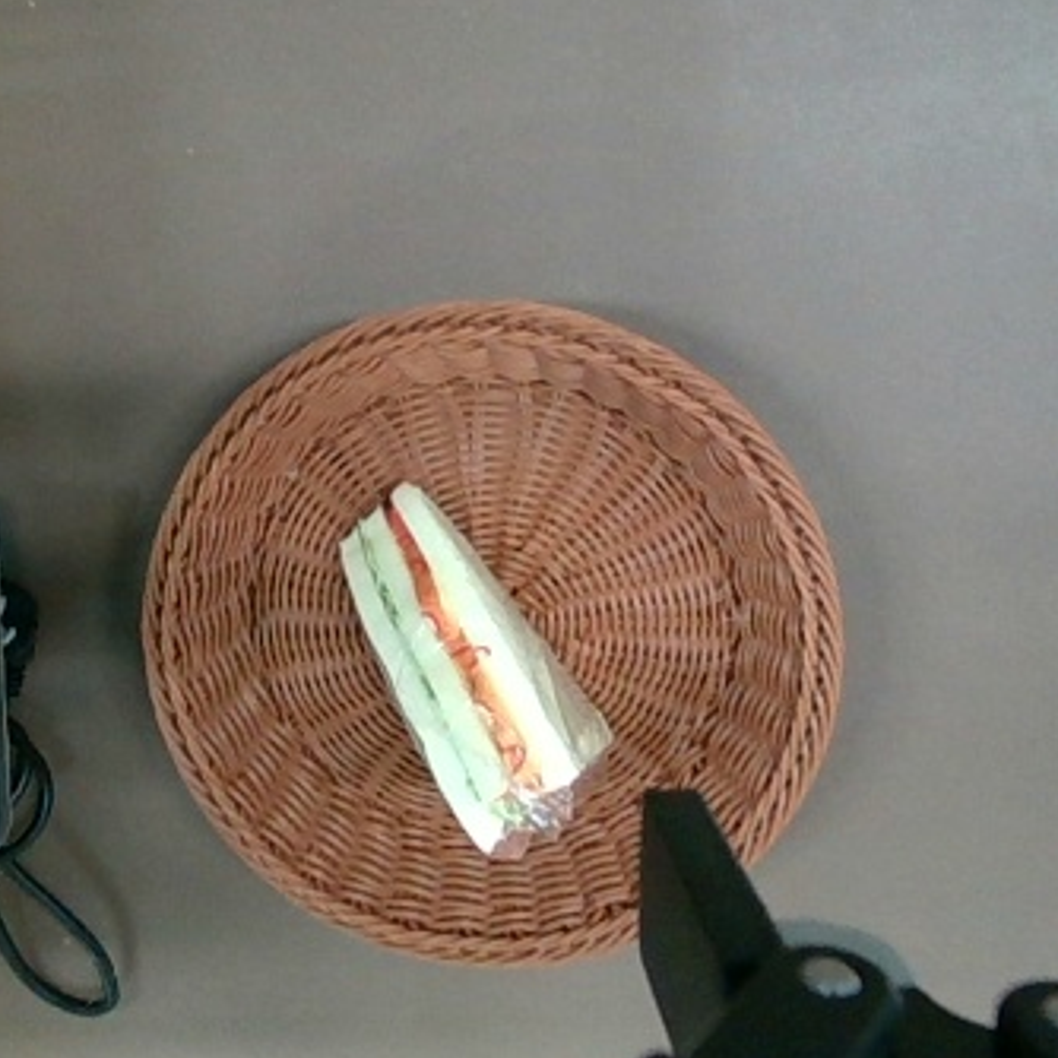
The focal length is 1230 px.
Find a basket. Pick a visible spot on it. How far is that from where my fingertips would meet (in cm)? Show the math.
Where the fingertips would meet: pixel (357, 796), depth ≈ 16.3 cm
Basket: pixel (698, 486), depth ≈ 53.3 cm
Forward = object depth − fingertip depth = 53.3 − 16.3 = 37.0 cm
Right of the fingertips ≈ 12.0 cm
Down from the fingertips ≈ -1.6 cm
Total distance = √(forward² + right² + down²) = √(37.0² + 12.0² + (-1.6)²) = 38.9 cm
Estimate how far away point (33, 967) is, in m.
0.62
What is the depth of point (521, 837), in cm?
45.0
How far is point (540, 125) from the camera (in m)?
0.53
